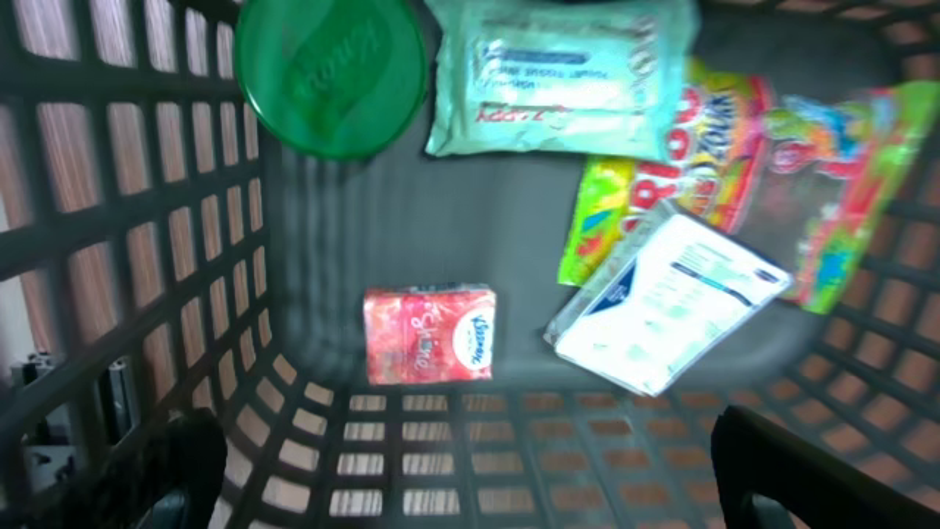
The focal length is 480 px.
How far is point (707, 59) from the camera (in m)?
0.259
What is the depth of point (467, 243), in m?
0.281
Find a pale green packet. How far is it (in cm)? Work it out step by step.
Position in the image: (563, 72)
Edge pixels: (438, 80), (683, 80)
Span in the image = 683 - 438 = 245 px
Actual span ≈ 12.1 cm
Depth = focal length × actual span / span in the image = 480 × 12.1 / 245 = 23.7 cm
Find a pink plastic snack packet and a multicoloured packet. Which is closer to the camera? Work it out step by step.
Pink plastic snack packet: pixel (429, 322), depth ≈ 27.2 cm
Multicoloured packet: pixel (713, 138), depth ≈ 24.5 cm
Depths: 24.5 < 27.2
Closer to the camera: multicoloured packet
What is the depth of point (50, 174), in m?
0.114
